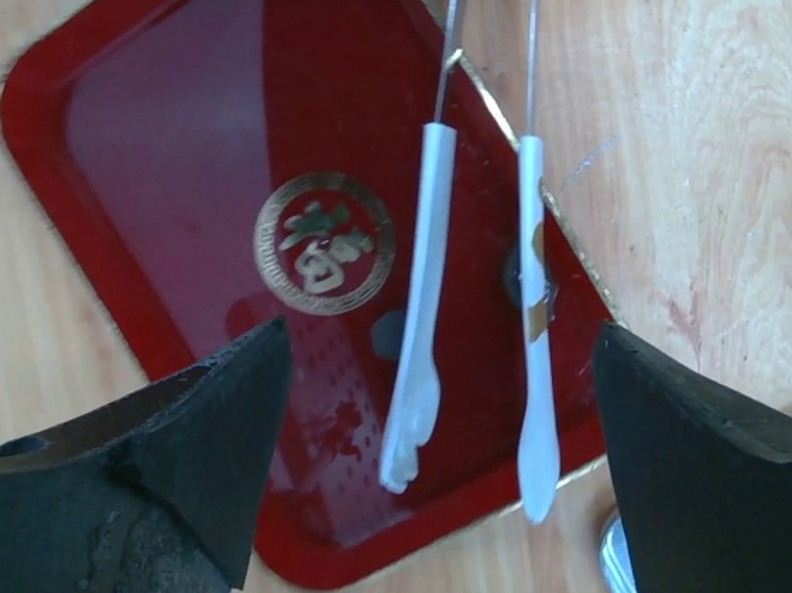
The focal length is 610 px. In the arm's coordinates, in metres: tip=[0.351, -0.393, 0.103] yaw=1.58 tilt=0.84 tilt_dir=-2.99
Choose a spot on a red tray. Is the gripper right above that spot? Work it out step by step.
Red tray: at (218, 103)
Spot straight below the gripper: (476, 293)
Offset right in the picture ≈ -0.102 m
Offset up in the picture ≈ 0.072 m
Picture right, in the arm's axes = (cos(yaw), sin(yaw)) = (cos(1.58), sin(1.58)) = (-0.009, 1.000)
Picture up, in the arm's axes = (-sin(yaw), cos(yaw)) = (-1.000, -0.009)
Move = offset right · picture right + offset up · picture up = -0.102 · (-0.009, 1.000) + 0.072 · (-1.000, -0.009) = (-0.071, -0.103) m
Goal = tip + move = (0.351, -0.393) + (-0.071, -0.103) = (0.280, -0.496) m
Length of the move = √((-0.071)² + (-0.103)²) = 0.125 m
Lined up (within 0.02 m)? 0.125 ≥ 0.02, so no
